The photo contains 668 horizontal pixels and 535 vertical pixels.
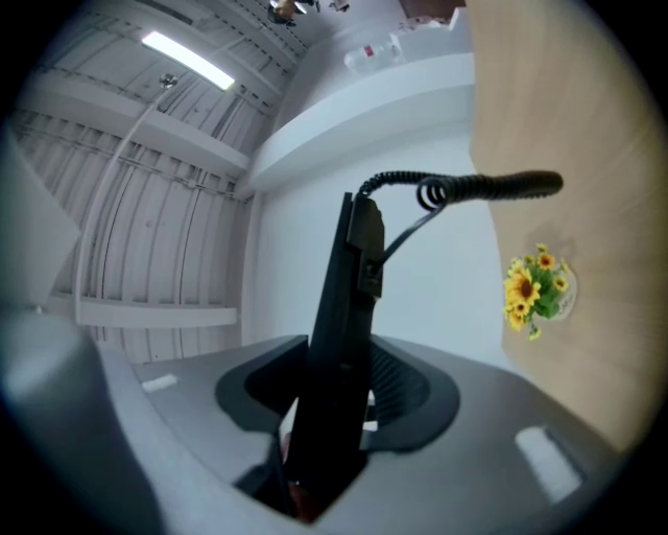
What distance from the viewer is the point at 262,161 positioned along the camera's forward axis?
4.214ft

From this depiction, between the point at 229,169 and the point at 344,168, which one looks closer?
the point at 344,168

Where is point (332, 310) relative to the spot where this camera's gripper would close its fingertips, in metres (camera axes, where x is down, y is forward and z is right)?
(-0.020, -0.006, 0.005)

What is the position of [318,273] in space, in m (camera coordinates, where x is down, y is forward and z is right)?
(0.080, 1.032, -0.115)

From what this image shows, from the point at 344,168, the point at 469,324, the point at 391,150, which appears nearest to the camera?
the point at 469,324

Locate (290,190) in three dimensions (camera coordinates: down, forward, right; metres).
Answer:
(-0.643, 1.333, -0.415)

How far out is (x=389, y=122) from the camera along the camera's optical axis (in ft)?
2.565

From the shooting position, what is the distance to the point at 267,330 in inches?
48.45

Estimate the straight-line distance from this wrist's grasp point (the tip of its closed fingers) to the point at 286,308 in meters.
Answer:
1.146

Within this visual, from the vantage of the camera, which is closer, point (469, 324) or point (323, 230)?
point (469, 324)

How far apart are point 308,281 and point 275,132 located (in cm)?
219.7

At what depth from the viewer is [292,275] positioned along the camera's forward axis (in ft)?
3.788

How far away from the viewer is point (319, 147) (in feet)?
3.343

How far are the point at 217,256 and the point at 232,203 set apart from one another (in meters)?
0.657

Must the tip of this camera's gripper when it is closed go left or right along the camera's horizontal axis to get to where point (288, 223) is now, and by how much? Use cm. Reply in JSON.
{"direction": "left", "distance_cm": 39.4}

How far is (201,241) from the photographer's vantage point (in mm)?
1304

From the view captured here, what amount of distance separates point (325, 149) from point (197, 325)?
68.14 inches

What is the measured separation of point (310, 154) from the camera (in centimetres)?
107.8

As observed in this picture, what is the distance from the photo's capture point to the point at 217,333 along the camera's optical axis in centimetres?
132.5

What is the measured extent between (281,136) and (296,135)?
283 mm

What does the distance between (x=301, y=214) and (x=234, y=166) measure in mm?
1039

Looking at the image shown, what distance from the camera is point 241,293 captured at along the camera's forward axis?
1.308m

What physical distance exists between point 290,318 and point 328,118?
1476 millimetres

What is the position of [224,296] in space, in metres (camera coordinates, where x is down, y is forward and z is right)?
(0.377, 1.463, -1.195)

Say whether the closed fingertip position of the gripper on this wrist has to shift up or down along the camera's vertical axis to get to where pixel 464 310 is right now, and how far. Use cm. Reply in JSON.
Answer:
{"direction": "down", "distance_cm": 17.3}

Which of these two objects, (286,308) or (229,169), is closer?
(286,308)

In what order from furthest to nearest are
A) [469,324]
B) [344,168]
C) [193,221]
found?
[193,221]
[344,168]
[469,324]
